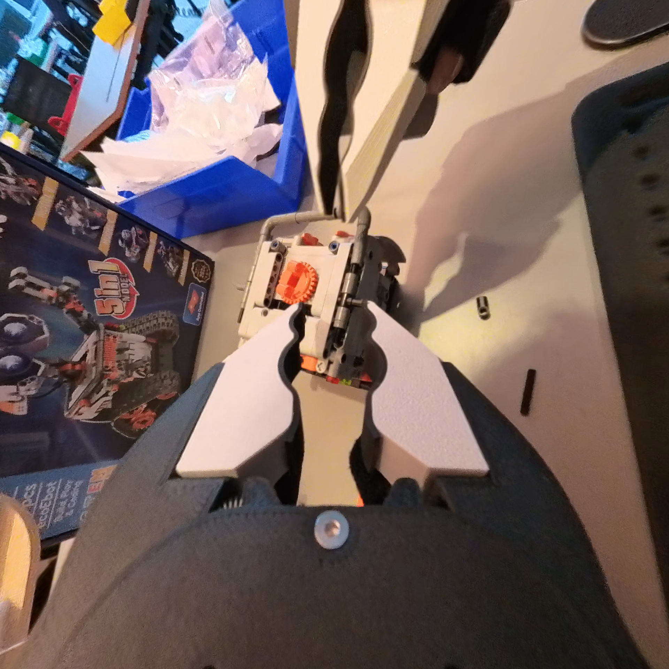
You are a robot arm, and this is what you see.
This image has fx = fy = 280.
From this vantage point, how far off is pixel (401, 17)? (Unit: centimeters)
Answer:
Around 10.1cm.
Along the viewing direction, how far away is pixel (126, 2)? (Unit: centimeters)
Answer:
Around 170.6cm.
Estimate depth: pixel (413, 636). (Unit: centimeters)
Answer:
Around 3.8cm.
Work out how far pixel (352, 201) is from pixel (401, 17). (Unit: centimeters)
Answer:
Around 6.4cm.
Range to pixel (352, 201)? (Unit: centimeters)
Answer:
Around 14.2cm.
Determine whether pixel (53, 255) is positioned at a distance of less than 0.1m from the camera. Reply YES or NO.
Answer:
NO.
